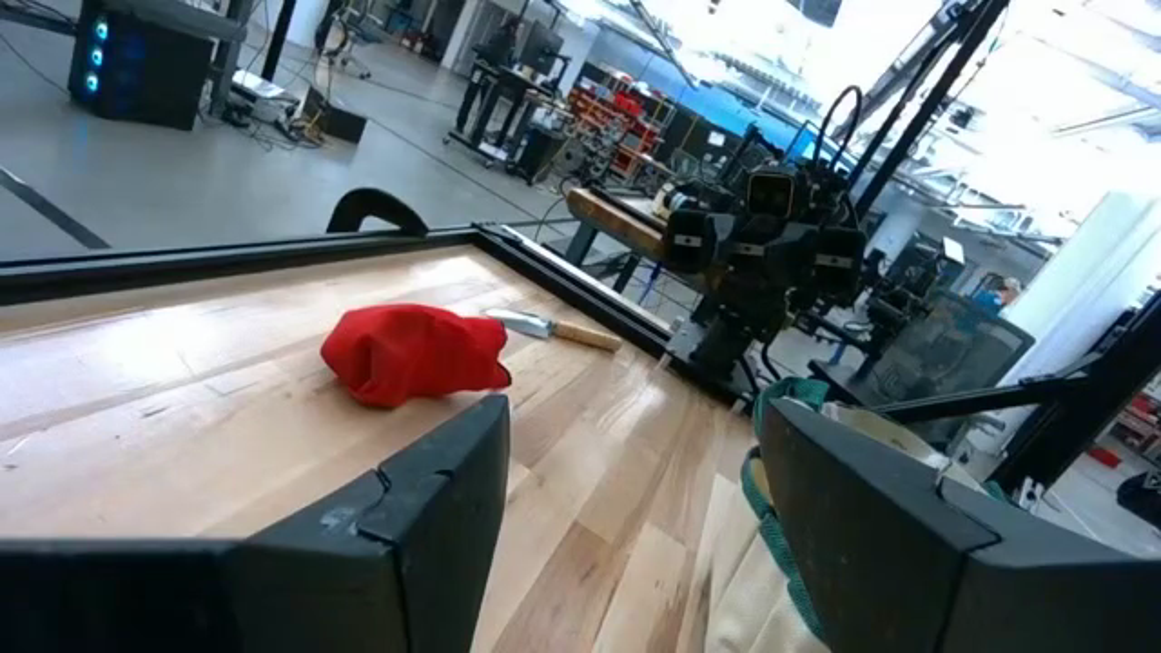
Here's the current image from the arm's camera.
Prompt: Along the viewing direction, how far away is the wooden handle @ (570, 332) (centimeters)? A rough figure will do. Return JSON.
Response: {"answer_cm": 65}

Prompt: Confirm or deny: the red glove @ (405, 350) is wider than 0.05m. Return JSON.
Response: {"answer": true}

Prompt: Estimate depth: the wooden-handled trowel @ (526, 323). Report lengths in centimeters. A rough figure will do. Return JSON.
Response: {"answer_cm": 62}

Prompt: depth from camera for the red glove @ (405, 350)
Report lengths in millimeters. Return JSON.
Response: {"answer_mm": 384}

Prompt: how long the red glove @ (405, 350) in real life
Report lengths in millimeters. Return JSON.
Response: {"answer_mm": 122}

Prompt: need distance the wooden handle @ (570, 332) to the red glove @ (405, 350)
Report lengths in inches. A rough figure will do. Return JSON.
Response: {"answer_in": 11}

